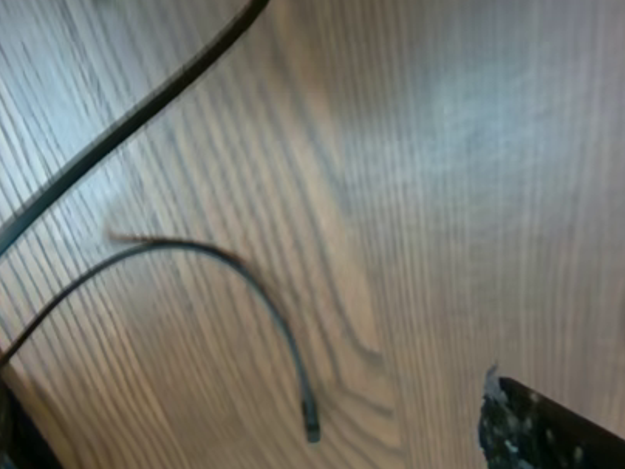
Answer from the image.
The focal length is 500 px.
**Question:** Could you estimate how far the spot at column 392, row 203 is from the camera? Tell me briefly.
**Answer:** 20.5 centimetres.

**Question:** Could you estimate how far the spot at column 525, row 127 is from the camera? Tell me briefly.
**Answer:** 19.0 centimetres.

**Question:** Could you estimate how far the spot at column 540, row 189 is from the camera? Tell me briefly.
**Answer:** 20.2 centimetres.

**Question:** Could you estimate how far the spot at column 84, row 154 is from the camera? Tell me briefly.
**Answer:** 19.4 centimetres.

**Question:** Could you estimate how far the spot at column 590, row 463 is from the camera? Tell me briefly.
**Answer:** 7.2 centimetres.

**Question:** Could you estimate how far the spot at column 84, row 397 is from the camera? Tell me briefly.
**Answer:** 26.4 centimetres.

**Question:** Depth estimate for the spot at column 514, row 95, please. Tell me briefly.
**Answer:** 18.4 centimetres or so.

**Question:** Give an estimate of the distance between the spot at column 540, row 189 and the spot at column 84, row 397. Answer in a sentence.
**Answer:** They're about 24.4 centimetres apart.

